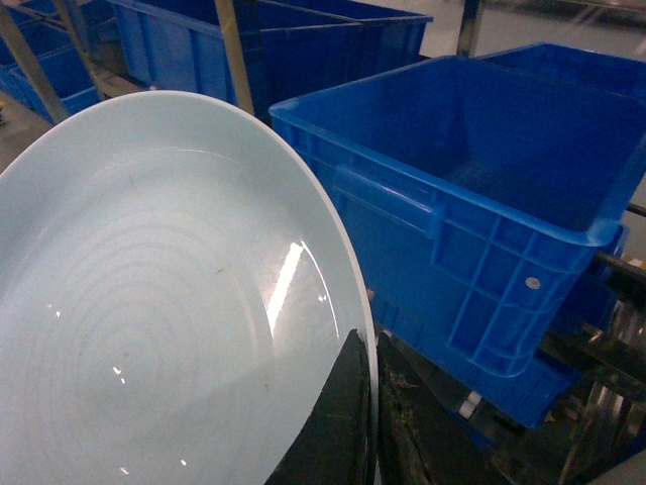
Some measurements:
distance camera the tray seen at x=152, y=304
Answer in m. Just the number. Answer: 0.132
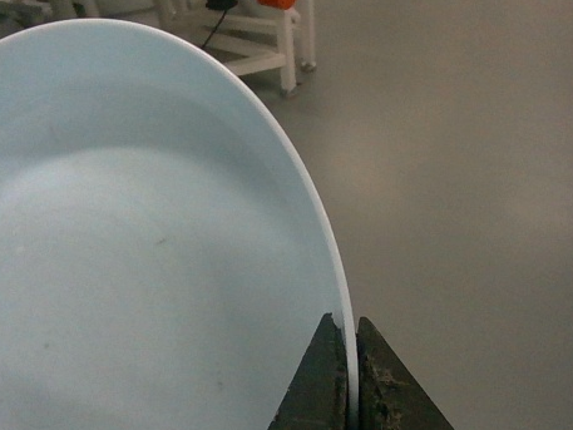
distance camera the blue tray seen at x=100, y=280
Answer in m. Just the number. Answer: 0.135
